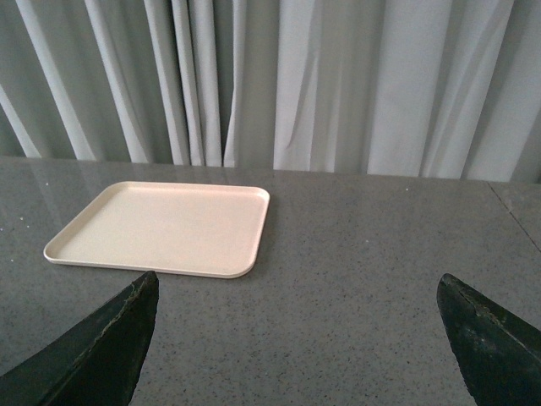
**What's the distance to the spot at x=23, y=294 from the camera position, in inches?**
Estimated at 16.6 in.

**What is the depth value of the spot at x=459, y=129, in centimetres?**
Depth: 58.6 cm.

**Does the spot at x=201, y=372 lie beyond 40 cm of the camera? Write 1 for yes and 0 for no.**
0

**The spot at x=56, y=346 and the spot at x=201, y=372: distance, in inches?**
approx 11.6 in

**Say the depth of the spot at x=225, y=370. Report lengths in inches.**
I'd estimate 13.0 in.

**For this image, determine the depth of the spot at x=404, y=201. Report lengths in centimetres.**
That's 59.5 cm.

